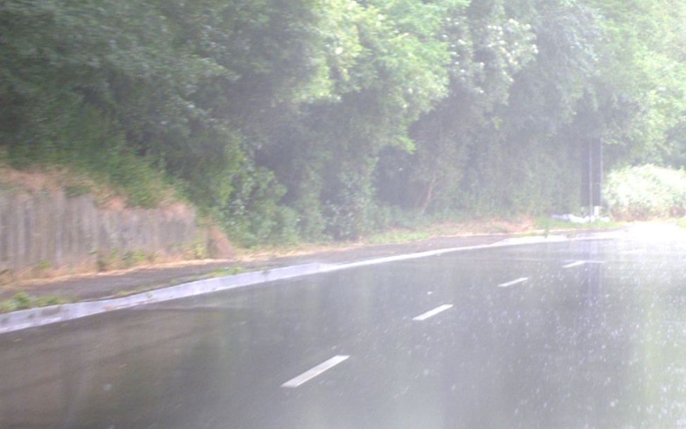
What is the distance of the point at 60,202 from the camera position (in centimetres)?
3249

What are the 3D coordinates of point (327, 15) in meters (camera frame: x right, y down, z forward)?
(-0.26, -3.47, 42.02)

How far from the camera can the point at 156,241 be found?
3713 cm

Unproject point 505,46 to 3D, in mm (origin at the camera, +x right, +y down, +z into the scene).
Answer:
(4142, -4260, 60917)

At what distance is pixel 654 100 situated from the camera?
7540cm

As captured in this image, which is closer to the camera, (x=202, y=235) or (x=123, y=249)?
(x=123, y=249)

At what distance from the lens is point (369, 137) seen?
53.9 m

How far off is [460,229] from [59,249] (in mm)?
30677

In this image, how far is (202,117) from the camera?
3876 centimetres

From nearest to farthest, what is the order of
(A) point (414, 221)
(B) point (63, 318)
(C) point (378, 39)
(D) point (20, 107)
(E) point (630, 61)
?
(B) point (63, 318) → (D) point (20, 107) → (C) point (378, 39) → (A) point (414, 221) → (E) point (630, 61)

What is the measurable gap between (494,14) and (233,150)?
19.6m

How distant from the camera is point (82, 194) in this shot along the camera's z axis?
33498 mm

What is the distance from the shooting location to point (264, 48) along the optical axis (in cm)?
4128

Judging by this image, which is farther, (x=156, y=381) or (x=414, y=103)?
(x=414, y=103)

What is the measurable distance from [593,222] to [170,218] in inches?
1609

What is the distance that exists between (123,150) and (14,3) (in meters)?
7.31

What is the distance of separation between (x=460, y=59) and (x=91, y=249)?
89.0 feet

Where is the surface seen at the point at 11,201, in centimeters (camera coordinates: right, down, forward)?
(-416, -16, 3031)

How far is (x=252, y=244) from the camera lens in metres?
42.6

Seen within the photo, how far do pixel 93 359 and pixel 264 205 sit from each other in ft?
45.8

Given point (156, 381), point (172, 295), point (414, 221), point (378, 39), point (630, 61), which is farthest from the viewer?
point (630, 61)

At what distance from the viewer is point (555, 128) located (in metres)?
71.0

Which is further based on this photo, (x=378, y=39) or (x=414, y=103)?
(x=414, y=103)
